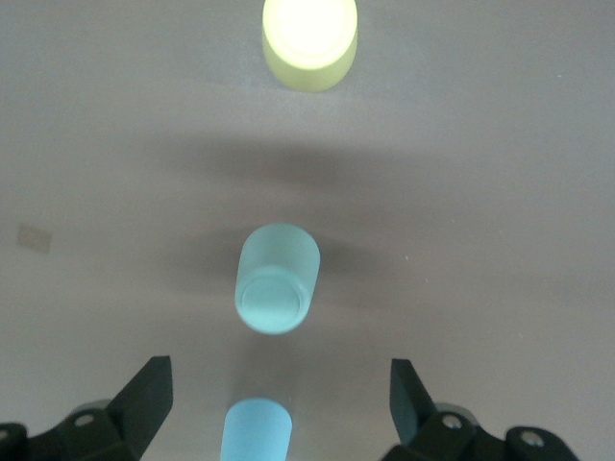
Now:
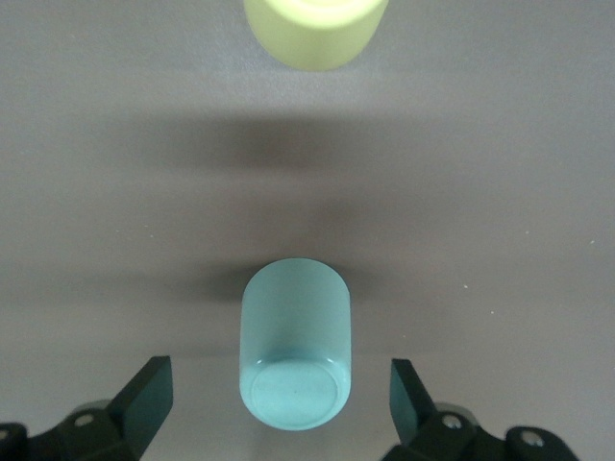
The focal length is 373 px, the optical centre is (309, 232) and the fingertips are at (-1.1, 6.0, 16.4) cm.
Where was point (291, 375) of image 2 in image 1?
[270, 289]
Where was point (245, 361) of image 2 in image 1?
[240, 277]
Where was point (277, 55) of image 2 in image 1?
[281, 79]
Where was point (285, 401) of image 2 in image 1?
[265, 309]
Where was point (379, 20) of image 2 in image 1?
[351, 61]
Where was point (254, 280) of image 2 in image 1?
[250, 236]
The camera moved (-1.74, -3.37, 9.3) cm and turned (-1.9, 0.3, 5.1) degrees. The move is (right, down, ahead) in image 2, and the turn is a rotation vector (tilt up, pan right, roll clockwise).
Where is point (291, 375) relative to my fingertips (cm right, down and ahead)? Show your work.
Match in image 1: (270, 289)
Lens distortion: small
Corrected for the turn = (270, 289) rotated by (1.9, -0.3, -5.1) degrees = (273, 280)
Disparity in y = 280 - 375 = -95 px
Pixels from centre = 280 - 232 = 48 px
Depth = (focal length * move down - pixels from centre * move ahead) / disparity = (373 * (-3.37) - 48 * 9.3) / (-95) = (-1257.01 - 446.4) / (-95) = -1703.41 / (-95) = 17.9 cm
Right of the camera = (x - centre x) * depth / focal length = (291 - 309) * 17.9 / 373 = -0.9 cm
Down from the camera = (y - centre y) * depth / focal length = (375 - 232) * 17.9 / 373 = 6.9 cm
Offset = (right, down, depth) - fingertips = (-0.9, 6.9, 17.9) - (-1.1, 6.0, 16.4) = (0.2, 0.9, 1.5) cm
If I closed now, would that point be between the fingertips? maybe
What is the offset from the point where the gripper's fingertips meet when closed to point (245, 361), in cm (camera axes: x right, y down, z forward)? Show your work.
Match in image 1: (240, 277)
Lens distortion: small
Corrected for the turn = (240, 277) rotated by (1.9, -0.3, -5.1) degrees = (242, 271)
Disparity in y = 271 - 361 = -90 px
Pixels from centre = 271 - 232 = 39 px
Depth = (focal length * move down - pixels from centre * move ahead) / disparity = (373 * (-3.37) - 39 * 9.3) / (-90) = (-1257.01 - 362.7) / (-90) = -1619.71 / (-90) = 18.0 cm
Right of the camera = (x - centre x) * depth / focal length = (245 - 309) * 18.0 / 373 = -3.1 cm
Down from the camera = (y - centre y) * depth / focal length = (361 - 232) * 18.0 / 373 = 6.2 cm
Offset = (right, down, depth) - fingertips = (-3.1, 6.2, 18.0) - (-1.1, 6.0, 16.4) = (-2.0, 0.2, 1.6) cm
If I closed now, would that point be between the fingertips? no
